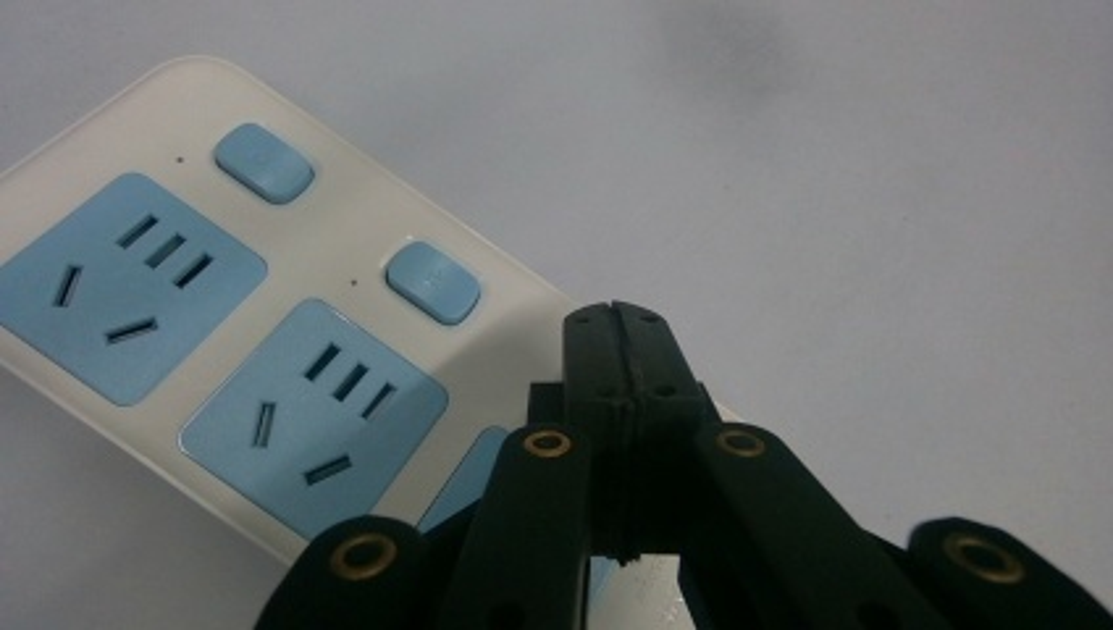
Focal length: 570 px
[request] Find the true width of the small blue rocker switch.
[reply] I'd estimate 1.2 cm.
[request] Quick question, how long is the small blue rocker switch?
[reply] close to 1.8 cm
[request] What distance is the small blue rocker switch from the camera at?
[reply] It's 11.4 cm away.
